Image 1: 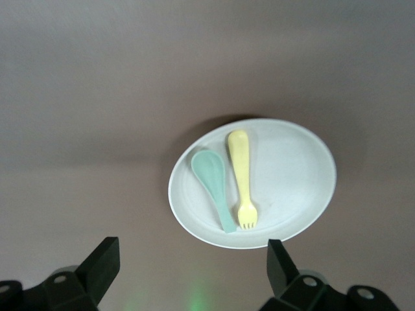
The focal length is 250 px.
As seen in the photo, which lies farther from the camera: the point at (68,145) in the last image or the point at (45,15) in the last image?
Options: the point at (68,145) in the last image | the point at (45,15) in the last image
the point at (68,145) in the last image
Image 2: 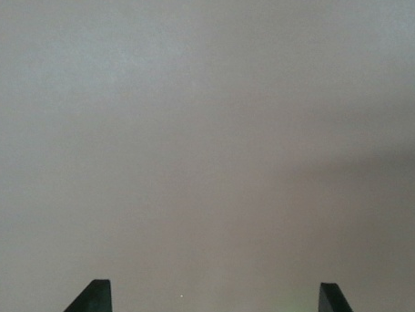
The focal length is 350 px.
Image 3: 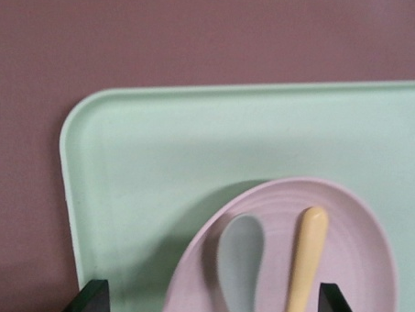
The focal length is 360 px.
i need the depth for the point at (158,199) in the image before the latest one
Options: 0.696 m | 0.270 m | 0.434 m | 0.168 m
0.696 m
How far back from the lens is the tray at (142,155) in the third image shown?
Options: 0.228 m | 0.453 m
0.228 m
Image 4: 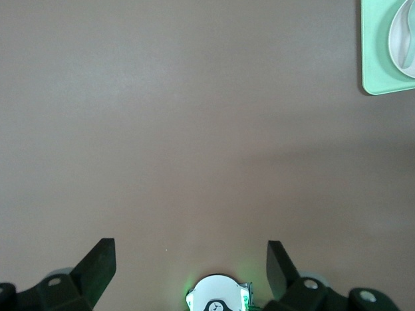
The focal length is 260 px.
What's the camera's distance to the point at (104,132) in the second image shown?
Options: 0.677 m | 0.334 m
0.677 m
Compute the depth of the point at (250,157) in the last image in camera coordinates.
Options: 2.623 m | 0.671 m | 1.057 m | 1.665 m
0.671 m
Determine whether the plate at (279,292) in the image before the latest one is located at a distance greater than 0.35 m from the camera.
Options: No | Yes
No
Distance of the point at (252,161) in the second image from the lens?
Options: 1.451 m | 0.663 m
0.663 m
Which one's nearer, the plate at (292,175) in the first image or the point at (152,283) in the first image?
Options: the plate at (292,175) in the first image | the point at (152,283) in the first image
the plate at (292,175) in the first image
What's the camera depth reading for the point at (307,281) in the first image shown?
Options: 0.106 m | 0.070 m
0.106 m
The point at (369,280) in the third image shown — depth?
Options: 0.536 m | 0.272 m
0.272 m
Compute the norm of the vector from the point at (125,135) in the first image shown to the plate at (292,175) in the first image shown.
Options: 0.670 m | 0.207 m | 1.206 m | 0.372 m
0.207 m
